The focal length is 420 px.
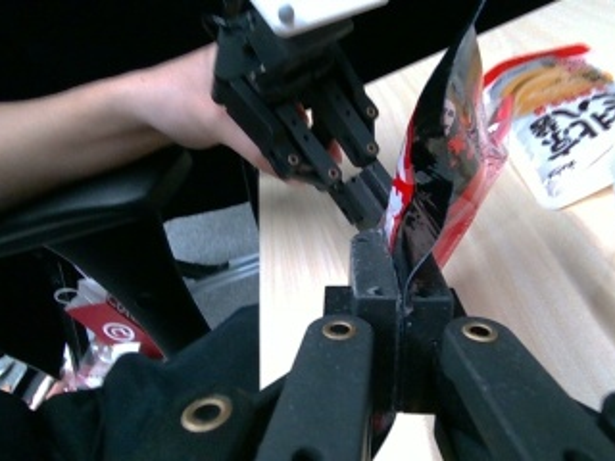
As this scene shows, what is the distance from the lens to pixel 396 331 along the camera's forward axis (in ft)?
0.252

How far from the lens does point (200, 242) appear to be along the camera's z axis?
4.919ft

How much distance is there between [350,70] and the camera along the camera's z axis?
242mm

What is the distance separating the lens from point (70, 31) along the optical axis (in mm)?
951

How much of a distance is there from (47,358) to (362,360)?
1383mm

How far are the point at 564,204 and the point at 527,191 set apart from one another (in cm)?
2.4

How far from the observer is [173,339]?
46.5 cm

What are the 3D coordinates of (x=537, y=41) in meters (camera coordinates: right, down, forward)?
(0.206, -0.170, 0.357)

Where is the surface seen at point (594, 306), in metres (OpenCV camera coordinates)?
(0.130, 0.034, 0.177)

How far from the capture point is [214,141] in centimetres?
28.4

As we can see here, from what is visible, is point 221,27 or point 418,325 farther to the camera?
point 221,27

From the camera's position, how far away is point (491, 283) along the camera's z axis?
209 millimetres

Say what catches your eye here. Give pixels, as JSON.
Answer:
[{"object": "packet", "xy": [441, 164]}]

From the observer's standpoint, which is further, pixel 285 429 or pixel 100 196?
pixel 100 196

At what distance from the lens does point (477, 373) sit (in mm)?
58

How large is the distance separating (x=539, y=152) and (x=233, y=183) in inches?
43.74

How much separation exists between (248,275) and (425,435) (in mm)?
1168

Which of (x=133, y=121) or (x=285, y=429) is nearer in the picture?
(x=285, y=429)
